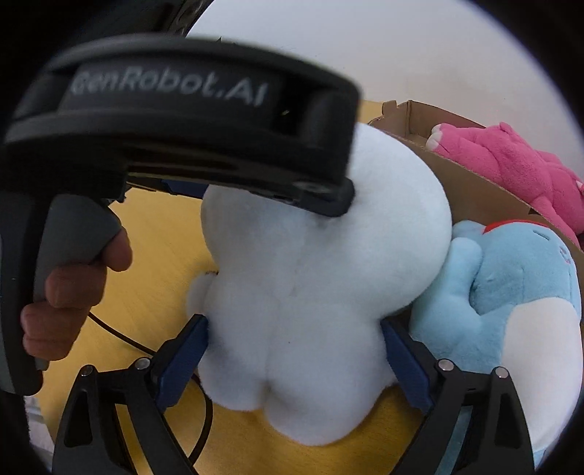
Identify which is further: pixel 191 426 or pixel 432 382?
pixel 191 426

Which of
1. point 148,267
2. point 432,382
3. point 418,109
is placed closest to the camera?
point 432,382

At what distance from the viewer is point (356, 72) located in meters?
0.663

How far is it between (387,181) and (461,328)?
0.082 metres

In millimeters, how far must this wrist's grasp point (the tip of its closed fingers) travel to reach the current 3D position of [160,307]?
130

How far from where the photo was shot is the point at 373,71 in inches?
24.47

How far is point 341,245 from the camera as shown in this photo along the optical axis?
9.1 centimetres

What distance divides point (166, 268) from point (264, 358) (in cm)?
16.0

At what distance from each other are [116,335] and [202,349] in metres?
0.135

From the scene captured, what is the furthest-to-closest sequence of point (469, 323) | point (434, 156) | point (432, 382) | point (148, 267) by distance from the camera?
point (148, 267) > point (434, 156) > point (469, 323) > point (432, 382)

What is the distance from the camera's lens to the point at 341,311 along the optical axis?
0.094 metres

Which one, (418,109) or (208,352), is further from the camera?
(418,109)

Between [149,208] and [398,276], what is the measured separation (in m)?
0.342

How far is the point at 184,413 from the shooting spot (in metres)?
0.114

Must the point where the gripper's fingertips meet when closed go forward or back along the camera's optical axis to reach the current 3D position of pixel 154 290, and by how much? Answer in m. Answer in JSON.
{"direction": "forward", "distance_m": 0.057}

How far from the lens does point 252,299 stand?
101 mm

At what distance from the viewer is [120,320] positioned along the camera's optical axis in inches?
6.45

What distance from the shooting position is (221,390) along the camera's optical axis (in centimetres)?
10.3

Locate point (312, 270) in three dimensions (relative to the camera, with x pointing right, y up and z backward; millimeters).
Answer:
(8, -7, -95)

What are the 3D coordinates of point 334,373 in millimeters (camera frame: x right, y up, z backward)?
(19, -54, -90)

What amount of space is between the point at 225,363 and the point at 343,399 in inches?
2.46

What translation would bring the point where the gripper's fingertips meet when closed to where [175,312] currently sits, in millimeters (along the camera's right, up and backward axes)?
(-103, -15, -40)

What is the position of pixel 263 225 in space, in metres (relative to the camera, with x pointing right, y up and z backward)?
(-0.013, 0.012, -0.099)

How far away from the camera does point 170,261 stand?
21.0cm

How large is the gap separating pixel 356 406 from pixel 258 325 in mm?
65

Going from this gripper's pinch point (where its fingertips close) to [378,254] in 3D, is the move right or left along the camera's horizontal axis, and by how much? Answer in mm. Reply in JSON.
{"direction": "right", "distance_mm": 34}

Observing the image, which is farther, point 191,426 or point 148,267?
point 148,267
